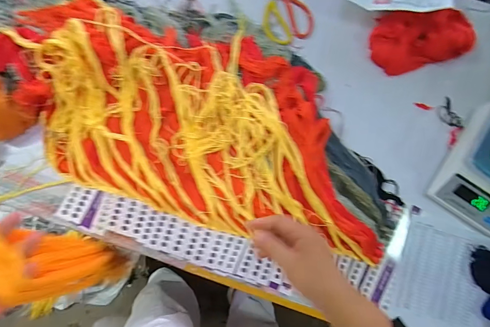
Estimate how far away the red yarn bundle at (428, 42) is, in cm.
66.4
